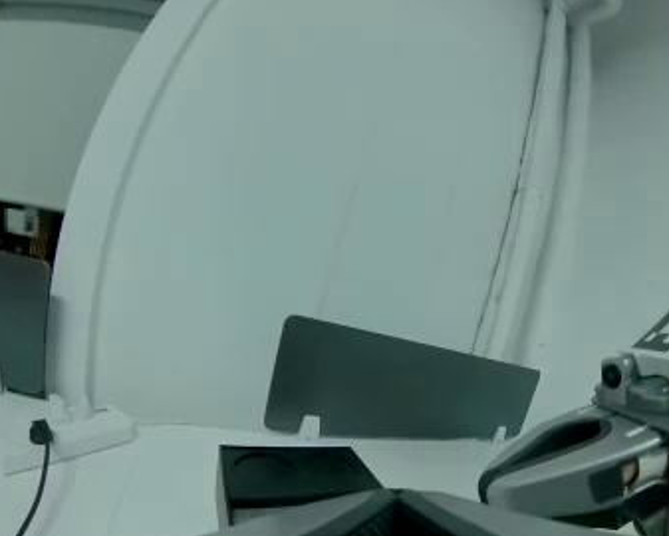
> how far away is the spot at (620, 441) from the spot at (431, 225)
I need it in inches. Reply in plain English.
Straight-line distance, the spot at (431, 225) to the spot at (620, 441): 28.6 in.
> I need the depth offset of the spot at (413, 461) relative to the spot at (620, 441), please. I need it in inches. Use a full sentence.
The spot at (413, 461) is more remote from the camera than the spot at (620, 441) by 16.9 in.
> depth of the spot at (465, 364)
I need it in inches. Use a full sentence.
The camera is separated from the spot at (465, 364) by 25.9 in.
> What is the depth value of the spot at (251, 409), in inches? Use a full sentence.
From where the picture was taken, the spot at (251, 409) is about 24.7 in away.
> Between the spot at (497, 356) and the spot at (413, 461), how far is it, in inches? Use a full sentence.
A string stretched from the spot at (413, 461) to the spot at (497, 356) would measure 15.8 in.
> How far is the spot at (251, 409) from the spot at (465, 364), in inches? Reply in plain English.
Straight-line distance, the spot at (251, 409) to the spot at (465, 364): 20.7 in.
